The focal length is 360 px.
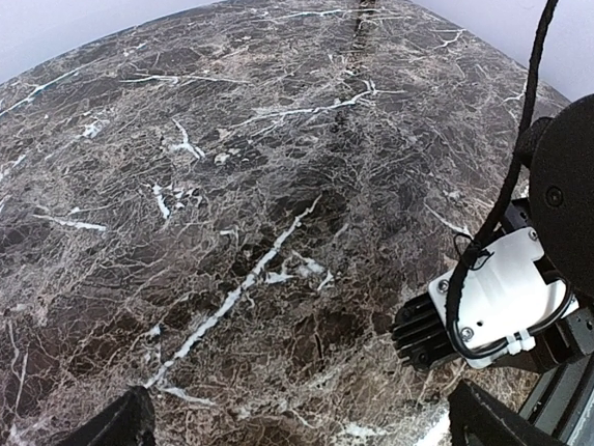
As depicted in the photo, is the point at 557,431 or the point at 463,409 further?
the point at 557,431

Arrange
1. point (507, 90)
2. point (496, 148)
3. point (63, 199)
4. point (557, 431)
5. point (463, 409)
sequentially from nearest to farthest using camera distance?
point (463, 409) < point (557, 431) < point (63, 199) < point (496, 148) < point (507, 90)

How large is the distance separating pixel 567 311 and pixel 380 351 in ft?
0.422

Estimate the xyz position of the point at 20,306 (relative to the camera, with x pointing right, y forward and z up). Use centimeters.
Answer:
(-21.9, 21.7, -6.7)

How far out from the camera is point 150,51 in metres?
0.436

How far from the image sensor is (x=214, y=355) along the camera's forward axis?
22.1 centimetres

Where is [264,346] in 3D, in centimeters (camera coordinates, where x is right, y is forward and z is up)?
(-2.1, 22.7, -8.3)

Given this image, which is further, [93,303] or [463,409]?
[93,303]

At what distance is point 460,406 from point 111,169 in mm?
329

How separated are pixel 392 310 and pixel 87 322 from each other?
224 millimetres

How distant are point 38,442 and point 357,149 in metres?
0.370

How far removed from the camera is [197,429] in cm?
19.0

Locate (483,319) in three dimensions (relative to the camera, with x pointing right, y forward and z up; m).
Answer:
(0.082, 0.138, -0.043)

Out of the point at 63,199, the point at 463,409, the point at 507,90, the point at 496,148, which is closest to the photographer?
the point at 463,409

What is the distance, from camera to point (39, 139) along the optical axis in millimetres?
322

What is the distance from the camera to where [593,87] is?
0.502 metres

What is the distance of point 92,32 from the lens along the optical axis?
0.470 metres

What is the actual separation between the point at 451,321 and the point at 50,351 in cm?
25.8

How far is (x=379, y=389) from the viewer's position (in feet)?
0.707

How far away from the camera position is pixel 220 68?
0.414 m

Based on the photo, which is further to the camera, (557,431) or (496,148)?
(496,148)

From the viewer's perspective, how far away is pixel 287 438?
0.193 m

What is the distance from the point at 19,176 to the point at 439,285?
38.7cm
